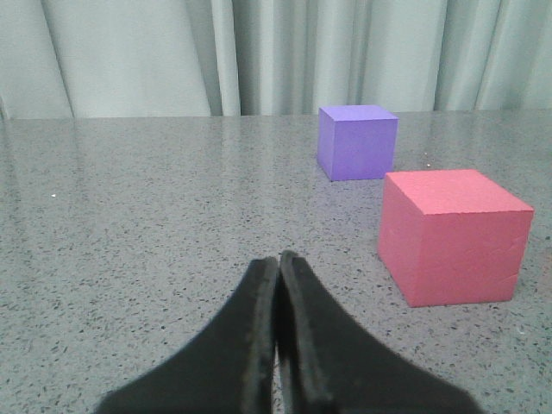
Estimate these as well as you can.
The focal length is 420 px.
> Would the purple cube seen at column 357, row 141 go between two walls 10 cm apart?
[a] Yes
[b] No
a
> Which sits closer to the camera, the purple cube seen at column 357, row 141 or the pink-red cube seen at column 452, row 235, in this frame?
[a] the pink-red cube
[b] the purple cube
a
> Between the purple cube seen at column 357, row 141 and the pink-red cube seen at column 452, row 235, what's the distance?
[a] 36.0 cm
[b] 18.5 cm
b
